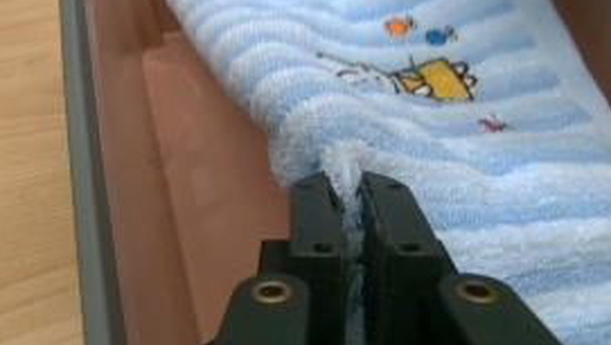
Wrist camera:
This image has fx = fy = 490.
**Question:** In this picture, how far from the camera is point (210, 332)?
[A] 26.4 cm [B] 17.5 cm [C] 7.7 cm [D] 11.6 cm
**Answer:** B

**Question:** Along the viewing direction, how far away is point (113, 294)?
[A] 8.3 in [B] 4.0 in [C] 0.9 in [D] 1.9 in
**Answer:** B

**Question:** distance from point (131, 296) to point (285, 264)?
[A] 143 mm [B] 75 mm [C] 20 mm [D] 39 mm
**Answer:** D

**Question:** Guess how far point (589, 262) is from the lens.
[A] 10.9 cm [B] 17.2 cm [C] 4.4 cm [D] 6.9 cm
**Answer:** A

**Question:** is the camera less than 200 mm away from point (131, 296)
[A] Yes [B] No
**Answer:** A

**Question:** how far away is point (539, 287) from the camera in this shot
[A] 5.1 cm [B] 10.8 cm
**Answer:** B

